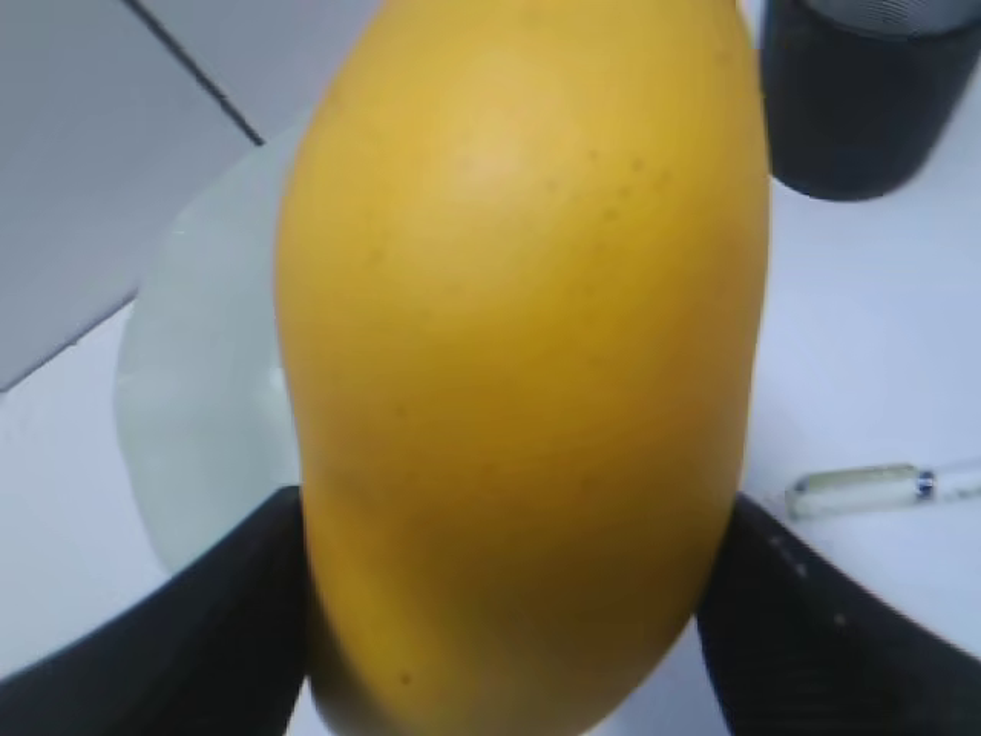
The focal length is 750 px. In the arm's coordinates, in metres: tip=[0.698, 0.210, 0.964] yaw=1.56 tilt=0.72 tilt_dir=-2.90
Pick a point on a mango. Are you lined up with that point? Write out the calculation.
Mango: at (521, 339)
Where the gripper would land if lowered vertically: (507, 561)
Gap right in the image ≈ 0.013 m
Gap up in the image ≈ 0.017 m
Image right, in the arm's axes = (cos(yaw), sin(yaw)) = (cos(1.56), sin(1.56)) = (0.011, 1.000)
Image up, in the arm's axes = (-sin(yaw), cos(yaw)) = (-1.000, 0.011)
Move = gap right × image right + gap up × image up = 0.013 × (0.011, 1.000) + 0.017 × (-1.000, 0.011) = (-0.017, 0.013) m
New position = tip + move = (0.698, 0.210) + (-0.017, 0.013) = (0.681, 0.223) m
Length of the move = √((-0.017)² + 0.013²) = 0.021 m
Lined up (within 0.02 m)? 0.021 ≥ 0.02, so no
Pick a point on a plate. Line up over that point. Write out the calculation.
Plate: at (201, 399)
Where the gripper would land if lowered vertically: (507, 561)
Gap right in the image ≈ -0.163 m
Gap up in the image ≈ 0.071 m
Image right, in the arm's axes = (cos(yaw), sin(yaw)) = (cos(1.56), sin(1.56)) = (0.011, 1.000)
Image up, in the arm's axes = (-sin(yaw), cos(yaw)) = (-1.000, 0.011)
Move = gap right × image right + gap up × image up = -0.163 × (0.011, 1.000) + 0.071 × (-1.000, 0.011) = (-0.073, -0.162) m
New position = tip + move = (0.698, 0.210) + (-0.073, -0.162) = (0.625, 0.048) m
Length of the move = √((-0.073)² + (-0.162)²) = 0.178 m
Lined up to begin with (within 0.02 m)? 0.178 ≥ 0.02, so no
